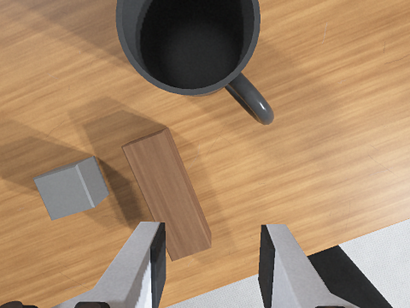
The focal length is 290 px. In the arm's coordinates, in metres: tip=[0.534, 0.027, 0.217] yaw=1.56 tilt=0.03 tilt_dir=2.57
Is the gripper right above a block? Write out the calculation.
Block: pixel (168, 193)
Where the gripper would land: (211, 164)
Gap right in the image: about -0.032 m
Gap up in the image: about -0.016 m
Image right, in the arm's axes = (cos(yaw), sin(yaw)) = (cos(1.56), sin(1.56)) = (0.011, 1.000)
Image up, in the arm's axes = (-sin(yaw), cos(yaw)) = (-1.000, 0.011)
Move = gap right * image right + gap up * image up = -0.032 * (0.011, 1.000) + (-0.016) * (-1.000, 0.011) = (0.016, -0.032) m
New position = tip + move = (0.534, 0.027) + (0.016, -0.032) = (0.550, -0.005) m
Distance to move = sqrt(0.016^2 + (-0.032)^2) = 0.036 m
Lined up (within 0.02 m)? 0.036 >= 0.02, so no
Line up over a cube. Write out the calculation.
Cube: pixel (72, 187)
Where the gripper would land: (211, 164)
Gap right in the image: about -0.100 m
Gap up in the image: about -0.012 m
Image right, in the arm's axes = (cos(yaw), sin(yaw)) = (cos(1.56), sin(1.56)) = (0.011, 1.000)
Image up, in the arm's axes = (-sin(yaw), cos(yaw)) = (-1.000, 0.011)
Move = gap right * image right + gap up * image up = -0.100 * (0.011, 1.000) + (-0.012) * (-1.000, 0.011) = (0.011, -0.100) m
New position = tip + move = (0.534, 0.027) + (0.011, -0.100) = (0.545, -0.073) m
Distance to move = sqrt(0.011^2 + (-0.100)^2) = 0.101 m
Lined up before the move (within 0.02 m)? 0.101 >= 0.02, so no
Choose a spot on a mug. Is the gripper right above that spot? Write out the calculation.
Mug: pixel (194, 47)
Where the gripper would land: (211, 164)
Gap right in the image: about -0.015 m
Gap up in the image: about 0.092 m
Image right, in the arm's axes = (cos(yaw), sin(yaw)) = (cos(1.56), sin(1.56)) = (0.011, 1.000)
Image up, in the arm's axes = (-sin(yaw), cos(yaw)) = (-1.000, 0.011)
Move = gap right * image right + gap up * image up = -0.015 * (0.011, 1.000) + 0.092 * (-1.000, 0.011) = (-0.092, -0.014) m
New position = tip + move = (0.534, 0.027) + (-0.092, -0.014) = (0.442, 0.013) m
Distance to move = sqrt((-0.092)^2 + (-0.014)^2) = 0.093 m
Lined up (within 0.02 m)? 0.093 >= 0.02, so no
